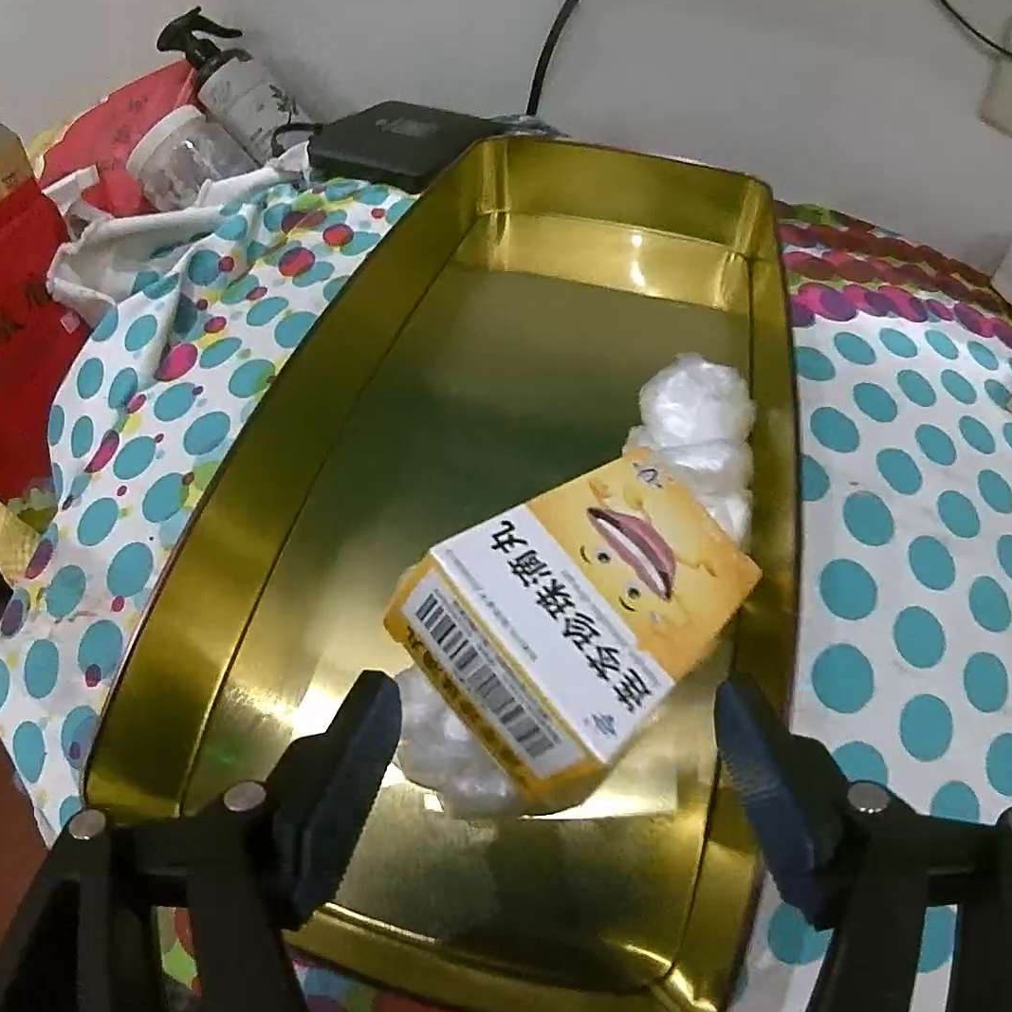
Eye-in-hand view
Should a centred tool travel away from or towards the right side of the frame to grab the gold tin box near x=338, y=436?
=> away from
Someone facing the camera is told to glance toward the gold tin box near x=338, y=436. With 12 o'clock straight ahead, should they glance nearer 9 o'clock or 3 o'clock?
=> 3 o'clock
